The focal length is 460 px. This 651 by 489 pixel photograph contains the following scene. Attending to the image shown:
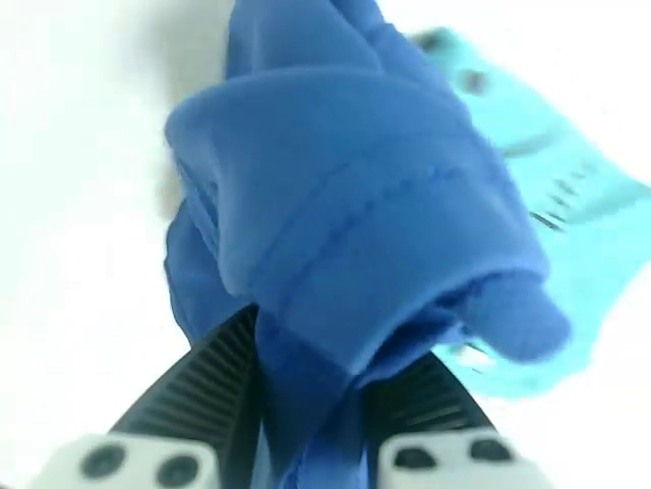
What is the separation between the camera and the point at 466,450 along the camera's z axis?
0.244ft

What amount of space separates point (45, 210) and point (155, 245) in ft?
0.165

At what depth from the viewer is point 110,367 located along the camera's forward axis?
237 mm

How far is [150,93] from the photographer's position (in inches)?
7.94

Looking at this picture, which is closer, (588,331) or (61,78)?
(61,78)

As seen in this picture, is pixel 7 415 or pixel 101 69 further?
pixel 7 415

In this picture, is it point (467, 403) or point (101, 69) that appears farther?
point (101, 69)

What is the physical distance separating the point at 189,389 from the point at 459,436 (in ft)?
0.171

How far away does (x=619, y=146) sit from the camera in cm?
23.1

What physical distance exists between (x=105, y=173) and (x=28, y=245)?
0.051m

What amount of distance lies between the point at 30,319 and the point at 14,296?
1.3 centimetres

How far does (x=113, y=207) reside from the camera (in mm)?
214

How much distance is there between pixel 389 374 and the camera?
96 millimetres

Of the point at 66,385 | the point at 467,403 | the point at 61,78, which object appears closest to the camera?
the point at 467,403

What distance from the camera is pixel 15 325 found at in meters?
0.226

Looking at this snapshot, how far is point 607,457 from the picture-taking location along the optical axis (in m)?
0.305

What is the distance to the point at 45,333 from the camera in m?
0.229

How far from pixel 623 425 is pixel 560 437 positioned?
0.147 ft

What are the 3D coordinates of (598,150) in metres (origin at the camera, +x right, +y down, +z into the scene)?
(0.130, -0.047, 0.227)

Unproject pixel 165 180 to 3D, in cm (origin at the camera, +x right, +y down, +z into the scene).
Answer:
(-7.9, -3.0, 21.3)

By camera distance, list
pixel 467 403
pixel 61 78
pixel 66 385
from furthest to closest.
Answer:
pixel 66 385
pixel 61 78
pixel 467 403

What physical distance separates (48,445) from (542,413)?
284 mm

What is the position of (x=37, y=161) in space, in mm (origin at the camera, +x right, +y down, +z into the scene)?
(-133, -37, 205)
